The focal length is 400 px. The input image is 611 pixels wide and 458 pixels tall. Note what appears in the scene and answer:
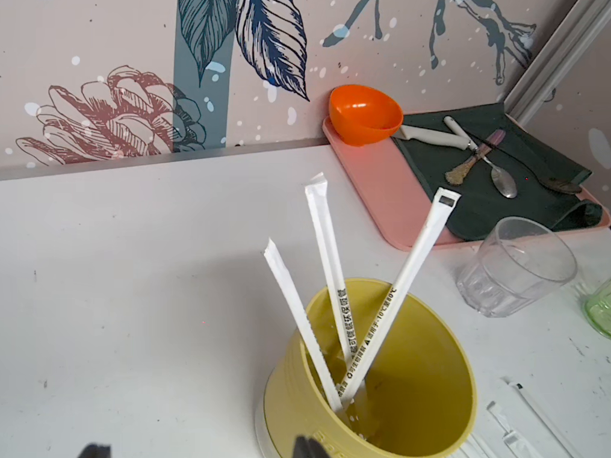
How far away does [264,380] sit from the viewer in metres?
0.410

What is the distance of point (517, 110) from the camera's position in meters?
0.897

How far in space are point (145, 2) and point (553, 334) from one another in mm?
611

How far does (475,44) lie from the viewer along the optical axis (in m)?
0.785

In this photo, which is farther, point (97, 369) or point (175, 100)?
point (175, 100)

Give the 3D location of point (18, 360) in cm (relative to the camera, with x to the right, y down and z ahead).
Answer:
(-27.1, 11.9, 33.3)

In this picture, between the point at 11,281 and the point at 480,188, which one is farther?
the point at 480,188

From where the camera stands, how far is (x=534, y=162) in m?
0.786

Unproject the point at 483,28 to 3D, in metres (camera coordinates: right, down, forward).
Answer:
(0.279, -0.312, 0.768)

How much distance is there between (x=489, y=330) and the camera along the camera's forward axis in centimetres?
54.3

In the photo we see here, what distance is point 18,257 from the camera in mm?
393

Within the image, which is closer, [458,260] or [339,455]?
[339,455]

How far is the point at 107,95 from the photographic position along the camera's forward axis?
0.500 m

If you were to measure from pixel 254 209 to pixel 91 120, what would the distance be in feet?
0.833

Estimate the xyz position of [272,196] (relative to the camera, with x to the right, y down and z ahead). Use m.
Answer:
(-0.050, -0.043, 0.575)

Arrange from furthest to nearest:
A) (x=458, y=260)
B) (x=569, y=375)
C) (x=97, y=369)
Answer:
(x=458, y=260) > (x=569, y=375) > (x=97, y=369)

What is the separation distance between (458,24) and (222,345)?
2.030ft

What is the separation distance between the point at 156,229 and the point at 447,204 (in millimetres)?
323

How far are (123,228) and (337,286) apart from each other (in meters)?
0.292

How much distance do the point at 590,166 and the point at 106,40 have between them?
80.6cm

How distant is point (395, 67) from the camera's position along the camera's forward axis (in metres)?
0.729

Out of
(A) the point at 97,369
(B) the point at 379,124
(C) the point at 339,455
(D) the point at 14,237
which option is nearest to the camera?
(C) the point at 339,455

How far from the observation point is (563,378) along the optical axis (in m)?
0.533
